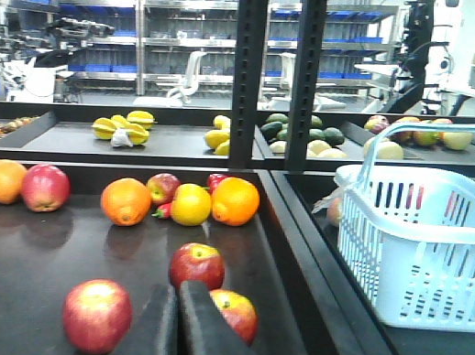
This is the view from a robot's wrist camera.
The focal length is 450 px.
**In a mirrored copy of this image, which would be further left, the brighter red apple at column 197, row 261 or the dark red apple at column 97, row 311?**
The brighter red apple.

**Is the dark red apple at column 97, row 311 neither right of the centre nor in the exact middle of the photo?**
Yes.

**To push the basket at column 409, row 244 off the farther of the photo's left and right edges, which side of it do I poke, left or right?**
Right.

